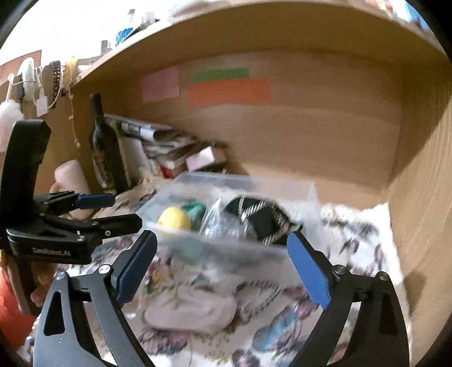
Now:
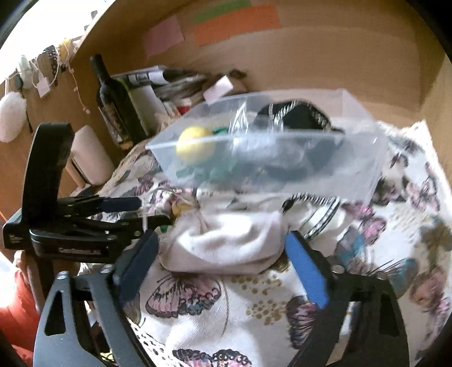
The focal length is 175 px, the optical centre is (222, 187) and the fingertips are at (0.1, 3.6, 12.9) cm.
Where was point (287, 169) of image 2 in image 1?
[244, 259]
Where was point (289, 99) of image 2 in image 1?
[262, 186]
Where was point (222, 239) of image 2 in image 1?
[190, 313]
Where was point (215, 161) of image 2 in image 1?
[189, 241]
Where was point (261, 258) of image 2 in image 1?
[215, 325]
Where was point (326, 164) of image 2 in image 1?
[277, 255]
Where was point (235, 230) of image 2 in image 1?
[199, 306]
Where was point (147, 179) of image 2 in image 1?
[128, 236]
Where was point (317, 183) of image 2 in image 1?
[267, 269]
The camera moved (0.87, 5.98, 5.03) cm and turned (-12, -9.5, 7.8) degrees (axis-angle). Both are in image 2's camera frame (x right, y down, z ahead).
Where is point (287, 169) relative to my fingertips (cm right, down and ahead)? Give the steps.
Same point in image 1: (244, 259)
Lens distortion: too large to triangulate
Depth by eye ~ 15.0 cm
Right of the camera ~ 5.8 cm
Down from the camera ~ -1.7 cm
From the fingertips = (right, down, depth) - fingertips = (5.8, -1.7, 15.0) - (0.1, 3.6, 12.9) = (5.7, -5.3, 2.1) cm
Between the fingers? no
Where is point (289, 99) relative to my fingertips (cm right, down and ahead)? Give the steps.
Same point in image 1: (262, 186)
Lens distortion: too large to triangulate
Depth by eye ~ 23.5 cm
Right of the camera ~ 10.5 cm
Down from the camera ~ -13.9 cm
From the fingertips = (right, down, depth) - fingertips = (10.5, -13.9, 23.5) - (0.1, 3.6, 12.9) = (10.4, -17.5, 10.6) cm
Between the fingers? no
